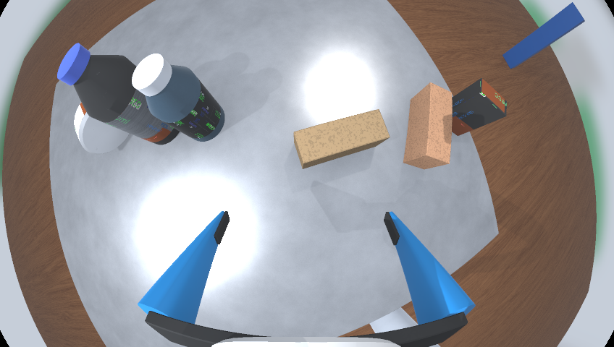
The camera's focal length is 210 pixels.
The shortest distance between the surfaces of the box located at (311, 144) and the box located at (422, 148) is 1.5 inches.
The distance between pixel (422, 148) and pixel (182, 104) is 8.6 inches.
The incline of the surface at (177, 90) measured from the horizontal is 62°.
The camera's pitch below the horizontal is 84°.
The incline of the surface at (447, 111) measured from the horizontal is 1°.
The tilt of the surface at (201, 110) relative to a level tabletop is 90°.
